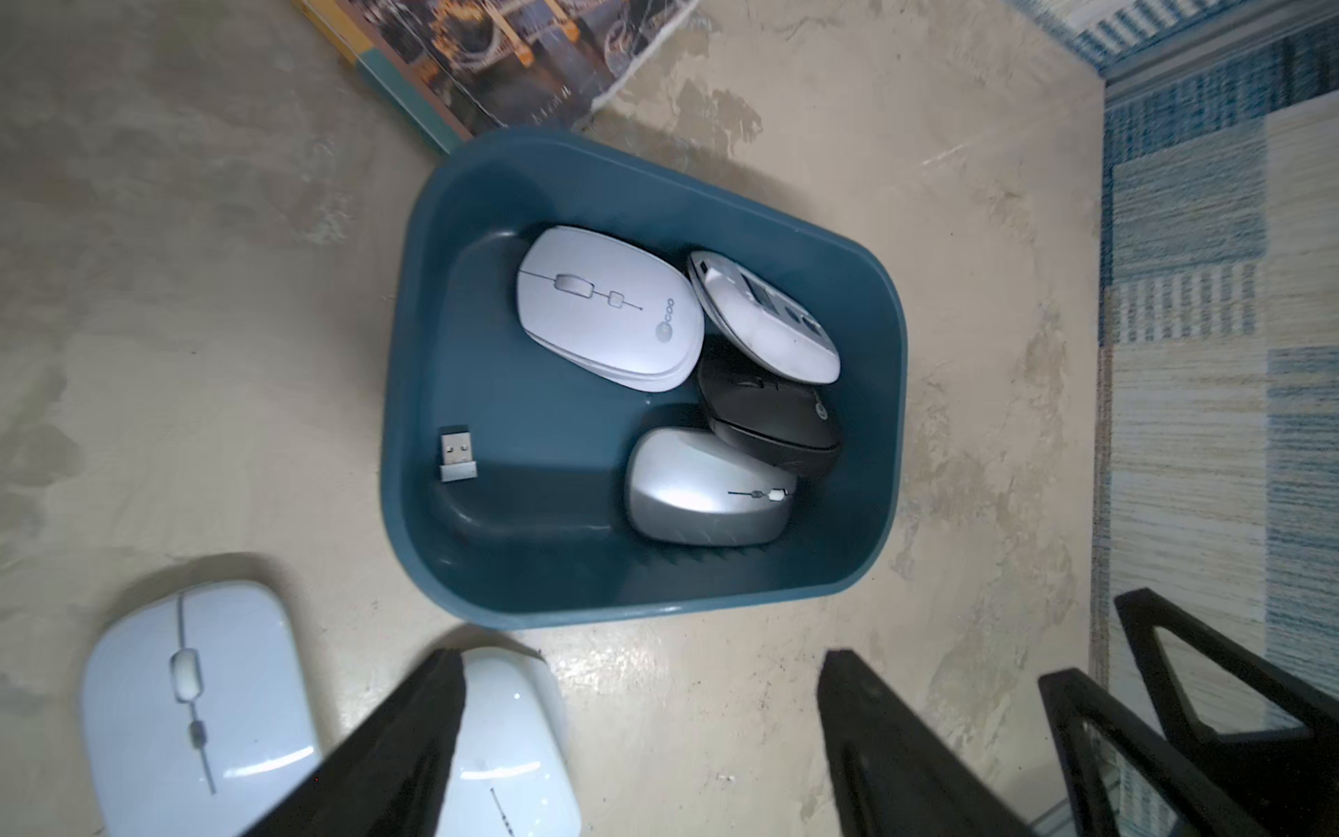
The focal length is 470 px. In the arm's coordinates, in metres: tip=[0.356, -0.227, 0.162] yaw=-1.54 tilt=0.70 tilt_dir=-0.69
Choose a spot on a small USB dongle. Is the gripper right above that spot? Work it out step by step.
Small USB dongle: at (458, 455)
Going straight down, the gripper lands at: (503, 535)
Offset right in the picture ≈ -0.020 m
Offset up in the picture ≈ 0.035 m
Picture right, in the arm's axes = (cos(yaw), sin(yaw)) = (cos(-1.54), sin(-1.54)) = (0.031, -1.000)
Picture up, in the arm's axes = (-sin(yaw), cos(yaw)) = (1.000, 0.031)
Move = offset right × picture right + offset up × picture up = -0.020 × (0.031, -1.000) + 0.035 × (1.000, 0.031) = (0.034, 0.021) m
Target = tip + move = (0.356, -0.227) + (0.034, 0.021) = (0.390, -0.206) m
Length of the move = √(0.034² + 0.021²) = 0.040 m
Lined up (within 0.02 m)? 0.040 ≥ 0.02, so no
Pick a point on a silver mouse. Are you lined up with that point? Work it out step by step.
Silver mouse: at (706, 485)
Going straight down, the gripper lands at: (503, 535)
Offset right in the picture ≈ 0.095 m
Offset up in the picture ≈ 0.018 m
Picture right, in the arm's axes = (cos(yaw), sin(yaw)) = (cos(-1.54), sin(-1.54)) = (0.031, -1.000)
Picture up, in the arm's axes = (-sin(yaw), cos(yaw)) = (1.000, 0.031)
Move = offset right × picture right + offset up × picture up = 0.095 × (0.031, -1.000) + 0.018 × (1.000, 0.031) = (0.021, -0.094) m
Target = tip + move = (0.356, -0.227) + (0.021, -0.094) = (0.377, -0.321) m
Length of the move = √(0.021² + (-0.094)²) = 0.096 m
Lined up (within 0.02 m)? 0.096 ≥ 0.02, so no
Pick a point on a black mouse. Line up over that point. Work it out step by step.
Black mouse: at (770, 427)
Going straight down, the gripper lands at: (503, 535)
Offset right in the picture ≈ 0.121 m
Offset up in the picture ≈ 0.045 m
Picture right, in the arm's axes = (cos(yaw), sin(yaw)) = (cos(-1.54), sin(-1.54)) = (0.031, -1.000)
Picture up, in the arm's axes = (-sin(yaw), cos(yaw)) = (1.000, 0.031)
Move = offset right × picture right + offset up × picture up = 0.121 × (0.031, -1.000) + 0.045 × (1.000, 0.031) = (0.049, -0.120) m
Target = tip + move = (0.356, -0.227) + (0.049, -0.120) = (0.405, -0.347) m
Length of the move = √(0.049² + (-0.120)²) = 0.130 m
Already lined up (within 0.02 m)? 0.130 ≥ 0.02, so no
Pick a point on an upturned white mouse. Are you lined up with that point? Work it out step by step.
Upturned white mouse: at (764, 319)
Going straight down, the gripper lands at: (503, 535)
Offset right in the picture ≈ 0.110 m
Offset up in the picture ≈ 0.094 m
Picture right, in the arm's axes = (cos(yaw), sin(yaw)) = (cos(-1.54), sin(-1.54)) = (0.031, -1.000)
Picture up, in the arm's axes = (-sin(yaw), cos(yaw)) = (1.000, 0.031)
Move = offset right × picture right + offset up × picture up = 0.110 × (0.031, -1.000) + 0.094 × (1.000, 0.031) = (0.097, -0.107) m
Target = tip + move = (0.356, -0.227) + (0.097, -0.107) = (0.453, -0.334) m
Length of the move = √(0.097² + (-0.107)²) = 0.144 m
Lined up (within 0.02 m)? 0.144 ≥ 0.02, so no
